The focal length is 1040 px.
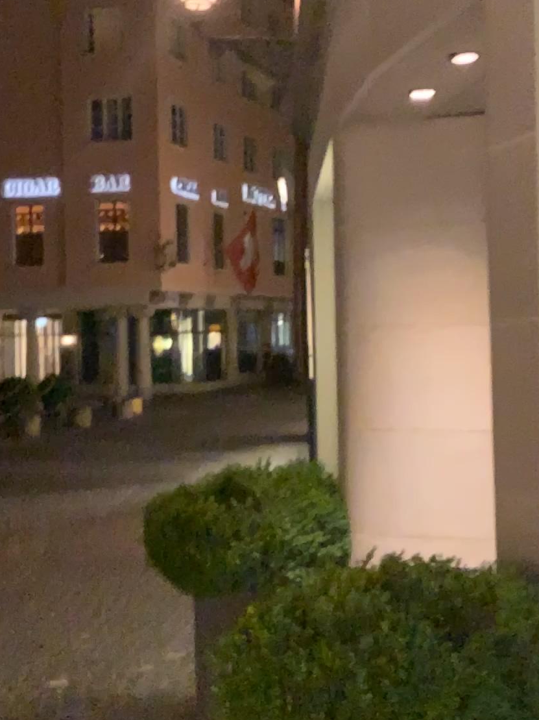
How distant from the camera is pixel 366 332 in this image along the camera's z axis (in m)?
4.59

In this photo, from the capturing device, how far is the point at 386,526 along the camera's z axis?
15.0 ft

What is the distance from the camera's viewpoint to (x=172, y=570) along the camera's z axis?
4672 millimetres

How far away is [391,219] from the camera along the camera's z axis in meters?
4.55

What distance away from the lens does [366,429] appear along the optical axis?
4.60 metres

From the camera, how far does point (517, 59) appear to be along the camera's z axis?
2.63 metres

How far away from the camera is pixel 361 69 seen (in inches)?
148

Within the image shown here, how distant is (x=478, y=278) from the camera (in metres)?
4.48

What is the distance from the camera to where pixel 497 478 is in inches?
102

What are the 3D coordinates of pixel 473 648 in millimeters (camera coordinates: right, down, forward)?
(418, 588, 2160)
